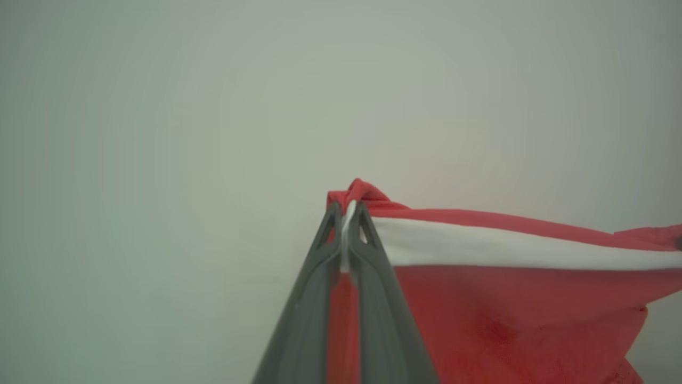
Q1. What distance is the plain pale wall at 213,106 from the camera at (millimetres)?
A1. 187 mm

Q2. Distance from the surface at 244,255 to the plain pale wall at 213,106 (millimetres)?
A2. 117 mm

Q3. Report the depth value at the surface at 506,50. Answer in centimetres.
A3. 30.5 cm

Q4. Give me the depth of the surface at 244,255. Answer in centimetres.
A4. 21.2 cm

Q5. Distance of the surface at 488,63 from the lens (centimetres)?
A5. 30.1 cm

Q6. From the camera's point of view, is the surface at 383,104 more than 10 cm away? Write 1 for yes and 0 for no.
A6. 1

